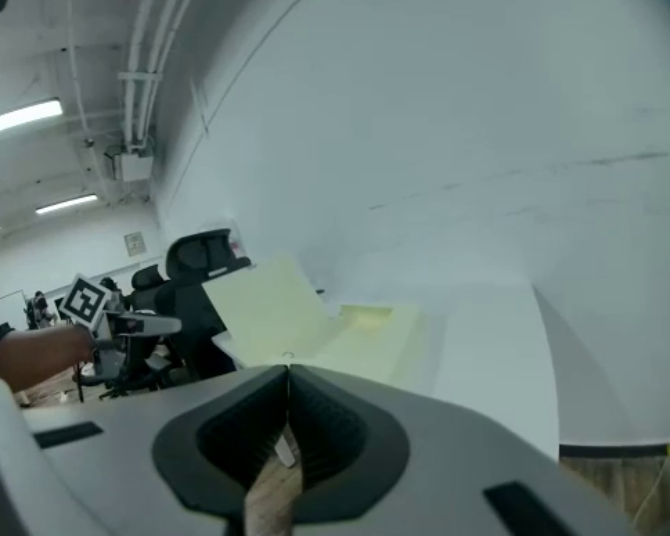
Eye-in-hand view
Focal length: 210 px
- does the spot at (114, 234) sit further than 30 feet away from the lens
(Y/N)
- N
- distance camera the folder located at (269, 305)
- 1.7 feet
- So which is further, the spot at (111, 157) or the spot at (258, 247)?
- The spot at (111, 157)
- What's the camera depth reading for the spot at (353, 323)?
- 1.9 feet
